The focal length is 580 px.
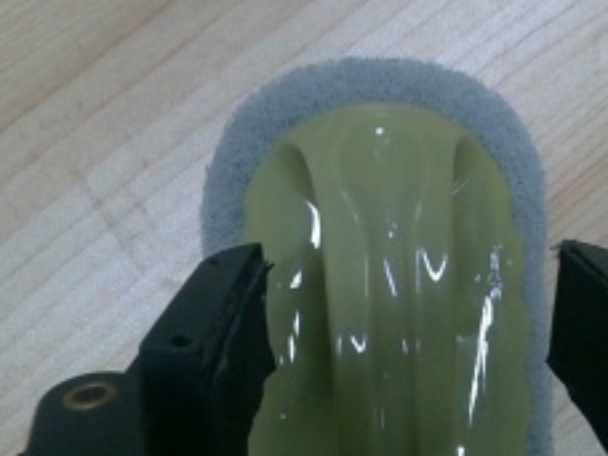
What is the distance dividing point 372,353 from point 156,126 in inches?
3.85

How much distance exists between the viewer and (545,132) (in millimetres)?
151

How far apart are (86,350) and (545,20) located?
150 mm

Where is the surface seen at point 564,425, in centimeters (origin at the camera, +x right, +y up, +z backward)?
(6.8, -5.2, -14.5)

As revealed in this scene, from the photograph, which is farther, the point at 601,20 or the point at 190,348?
the point at 601,20

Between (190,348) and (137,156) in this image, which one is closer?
(190,348)

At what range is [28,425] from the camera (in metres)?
0.155

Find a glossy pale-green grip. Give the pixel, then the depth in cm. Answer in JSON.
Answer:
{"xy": [393, 334], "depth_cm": 8.7}

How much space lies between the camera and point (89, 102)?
16.0 centimetres

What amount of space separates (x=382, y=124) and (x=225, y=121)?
73mm

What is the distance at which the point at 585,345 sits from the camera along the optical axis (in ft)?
0.282

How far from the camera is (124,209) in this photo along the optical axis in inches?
6.19

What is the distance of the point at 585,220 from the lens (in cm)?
14.8

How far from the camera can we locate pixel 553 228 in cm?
14.9

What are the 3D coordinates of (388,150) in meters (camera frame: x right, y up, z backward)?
(0.013, 0.012, -0.091)

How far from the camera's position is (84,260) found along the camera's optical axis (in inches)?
6.18

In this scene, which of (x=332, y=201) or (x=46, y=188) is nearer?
(x=332, y=201)
